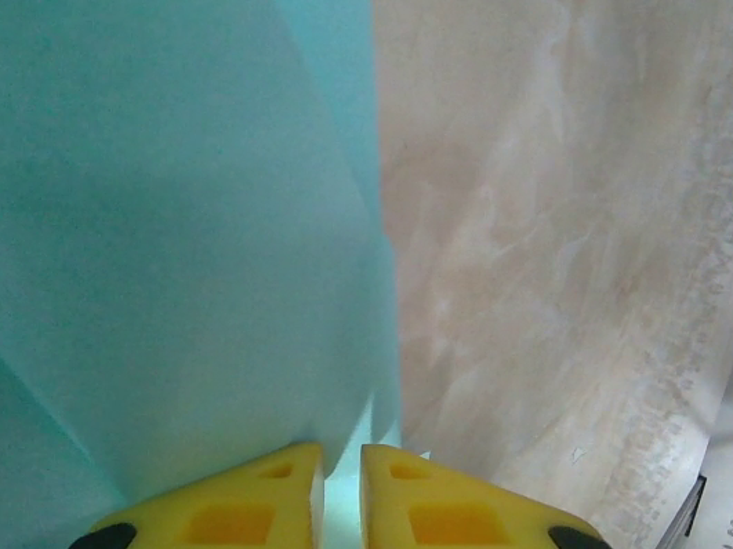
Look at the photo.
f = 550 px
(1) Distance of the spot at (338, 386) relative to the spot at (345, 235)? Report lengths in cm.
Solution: 2.7cm.
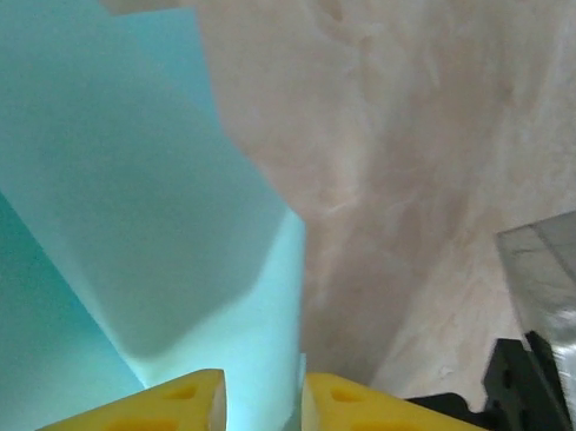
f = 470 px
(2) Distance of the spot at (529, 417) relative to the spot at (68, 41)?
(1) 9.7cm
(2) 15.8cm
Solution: 2
